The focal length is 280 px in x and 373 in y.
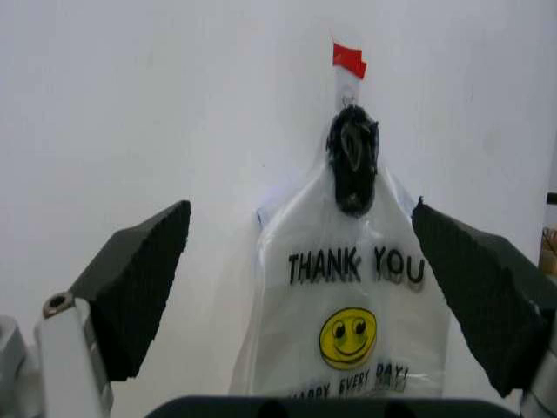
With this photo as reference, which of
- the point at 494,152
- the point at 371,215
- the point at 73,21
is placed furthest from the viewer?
the point at 494,152

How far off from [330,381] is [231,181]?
0.847ft

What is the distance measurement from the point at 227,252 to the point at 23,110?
10.57 inches

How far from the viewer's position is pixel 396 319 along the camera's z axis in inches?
17.63

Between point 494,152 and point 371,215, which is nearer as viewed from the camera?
point 371,215

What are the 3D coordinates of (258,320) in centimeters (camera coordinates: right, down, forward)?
(-2.2, 9.7, 33.9)

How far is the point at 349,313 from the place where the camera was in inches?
16.81

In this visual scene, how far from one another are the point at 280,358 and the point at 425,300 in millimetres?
225

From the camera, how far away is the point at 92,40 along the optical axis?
336 millimetres

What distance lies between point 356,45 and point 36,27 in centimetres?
41.6

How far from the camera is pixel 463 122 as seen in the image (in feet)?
1.709

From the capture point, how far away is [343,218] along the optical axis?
0.420 meters

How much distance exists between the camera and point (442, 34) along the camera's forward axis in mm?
490

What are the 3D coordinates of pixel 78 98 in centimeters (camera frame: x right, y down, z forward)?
(-23.7, -10.1, 33.6)

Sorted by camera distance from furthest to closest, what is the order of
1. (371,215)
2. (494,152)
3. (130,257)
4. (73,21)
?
(494,152) > (371,215) > (73,21) > (130,257)

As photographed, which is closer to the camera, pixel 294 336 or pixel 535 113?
pixel 294 336

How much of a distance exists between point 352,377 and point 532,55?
23.16 inches

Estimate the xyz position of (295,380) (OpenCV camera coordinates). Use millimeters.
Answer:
(25, 172, 384)

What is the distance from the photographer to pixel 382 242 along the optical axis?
44.0 cm

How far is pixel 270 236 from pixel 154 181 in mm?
162

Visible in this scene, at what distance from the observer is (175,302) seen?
15.27 inches

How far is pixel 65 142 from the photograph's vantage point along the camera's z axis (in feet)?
1.101
